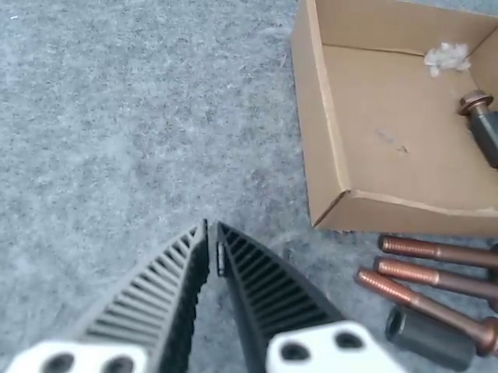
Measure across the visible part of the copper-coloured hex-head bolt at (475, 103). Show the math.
Actual size ≈ 1.6 cm
Edges: (475, 90), (475, 113)
Size in pixels = 113 - 90 = 23 px
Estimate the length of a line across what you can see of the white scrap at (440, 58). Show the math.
Actual size ≈ 3.3 cm
Edges: (424, 62), (467, 54)
Size in pixels = √((467 - 424)² + (62 - 54)²) = 44 px
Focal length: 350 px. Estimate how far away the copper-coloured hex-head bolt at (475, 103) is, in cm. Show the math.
Depth = focal length × actual size / size in pixels = 350 × 1.6 / 23 = 24.3 cm
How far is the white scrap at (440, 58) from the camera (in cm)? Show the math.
Depth = focal length × actual size / size in pixels = 350 × 3.3 / 44 = 26.2 cm
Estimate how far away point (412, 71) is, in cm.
26.4
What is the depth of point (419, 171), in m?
0.221
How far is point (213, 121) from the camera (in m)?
0.223
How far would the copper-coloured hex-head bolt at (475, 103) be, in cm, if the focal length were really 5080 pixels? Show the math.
Depth = focal length × actual size / size in pixels = 5080 × 1.6 / 23 = 353.4 cm
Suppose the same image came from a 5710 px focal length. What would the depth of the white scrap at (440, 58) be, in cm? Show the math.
Depth = focal length × actual size / size in pixels = 5710 × 3.3 / 44 = 428.2 cm
